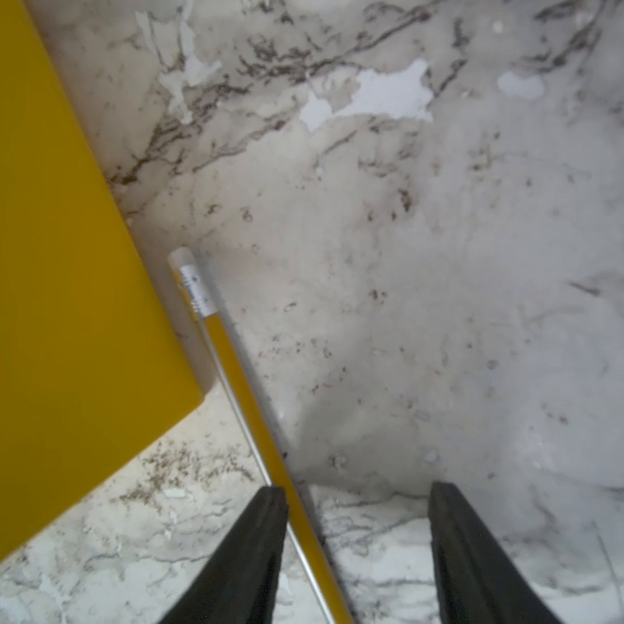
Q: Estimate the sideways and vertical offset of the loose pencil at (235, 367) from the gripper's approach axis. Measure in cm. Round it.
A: left: 3, up: 3
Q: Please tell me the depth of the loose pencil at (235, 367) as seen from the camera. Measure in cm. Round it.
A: 10
